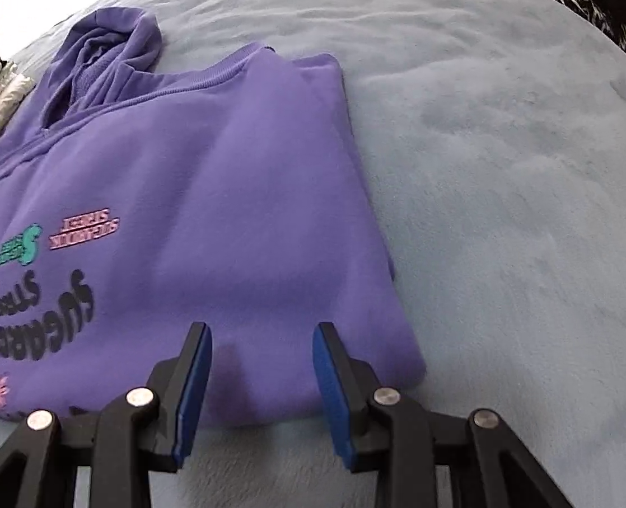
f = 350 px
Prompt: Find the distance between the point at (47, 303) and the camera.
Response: 141 mm

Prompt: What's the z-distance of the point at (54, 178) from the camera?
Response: 174 mm

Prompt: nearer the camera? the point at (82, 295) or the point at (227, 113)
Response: The point at (82, 295)

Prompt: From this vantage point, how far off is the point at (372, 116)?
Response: 202 mm

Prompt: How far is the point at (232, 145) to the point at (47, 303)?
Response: 135 mm

